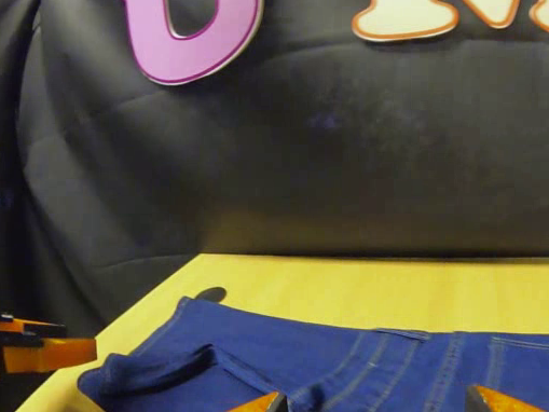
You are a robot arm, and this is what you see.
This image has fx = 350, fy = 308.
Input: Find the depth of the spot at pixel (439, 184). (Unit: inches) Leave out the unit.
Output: 16.3
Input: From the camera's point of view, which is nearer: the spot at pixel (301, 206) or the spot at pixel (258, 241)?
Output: spot at pixel (301, 206)
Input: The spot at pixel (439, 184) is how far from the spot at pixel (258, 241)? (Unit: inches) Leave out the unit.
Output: 13.0
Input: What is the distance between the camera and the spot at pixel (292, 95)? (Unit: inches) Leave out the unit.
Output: 17.6
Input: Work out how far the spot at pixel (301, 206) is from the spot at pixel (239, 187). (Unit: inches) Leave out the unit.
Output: 4.4
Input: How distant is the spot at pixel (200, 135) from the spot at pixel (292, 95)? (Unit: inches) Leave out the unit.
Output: 7.1
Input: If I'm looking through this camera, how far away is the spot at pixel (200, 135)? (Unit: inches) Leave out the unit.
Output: 21.7
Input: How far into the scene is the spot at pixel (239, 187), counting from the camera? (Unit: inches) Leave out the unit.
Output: 22.4
